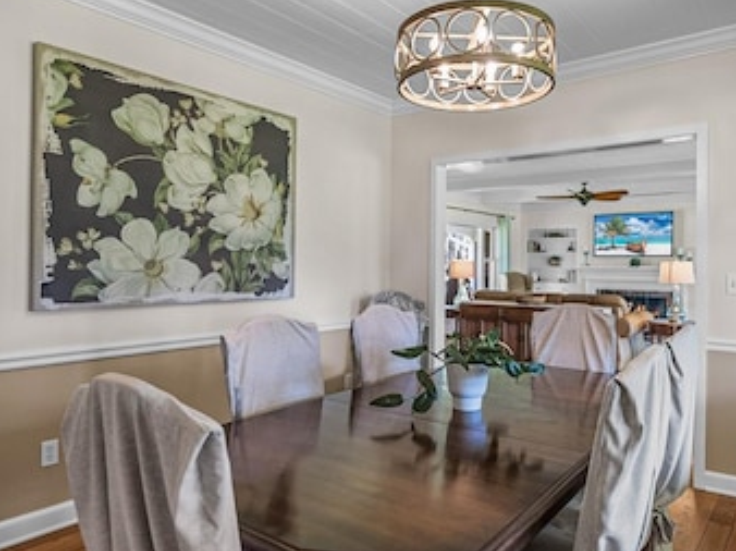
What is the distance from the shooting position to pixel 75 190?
9.02ft

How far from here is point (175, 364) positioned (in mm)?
3187

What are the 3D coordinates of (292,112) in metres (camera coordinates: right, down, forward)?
(-0.46, -1.03, 3.79)

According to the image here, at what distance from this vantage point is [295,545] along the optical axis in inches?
43.8

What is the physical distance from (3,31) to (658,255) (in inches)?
361

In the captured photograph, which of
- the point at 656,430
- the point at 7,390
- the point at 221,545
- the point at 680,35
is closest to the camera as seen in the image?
the point at 221,545

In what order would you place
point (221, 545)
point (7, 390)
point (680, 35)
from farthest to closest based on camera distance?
1. point (680, 35)
2. point (7, 390)
3. point (221, 545)

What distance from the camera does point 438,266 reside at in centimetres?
433

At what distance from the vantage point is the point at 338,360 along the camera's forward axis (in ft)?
13.6

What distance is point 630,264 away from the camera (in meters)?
9.55

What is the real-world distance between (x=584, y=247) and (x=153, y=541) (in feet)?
33.4

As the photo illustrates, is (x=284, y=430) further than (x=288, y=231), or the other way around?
(x=288, y=231)

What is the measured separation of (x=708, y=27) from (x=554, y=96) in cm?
95

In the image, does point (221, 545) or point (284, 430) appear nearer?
point (221, 545)

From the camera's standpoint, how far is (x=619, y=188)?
28.8 feet

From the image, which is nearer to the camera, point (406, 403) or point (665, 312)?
point (406, 403)

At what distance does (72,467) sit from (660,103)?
3.41 metres

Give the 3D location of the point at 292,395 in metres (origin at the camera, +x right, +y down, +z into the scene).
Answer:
(-0.29, 0.49, 2.38)

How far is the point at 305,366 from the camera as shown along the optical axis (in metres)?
2.46

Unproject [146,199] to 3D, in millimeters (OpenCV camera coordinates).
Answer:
(-1069, -370, 2985)

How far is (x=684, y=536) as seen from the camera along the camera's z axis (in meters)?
2.53

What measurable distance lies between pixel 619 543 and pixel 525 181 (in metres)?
7.19

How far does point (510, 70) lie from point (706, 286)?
5.74ft
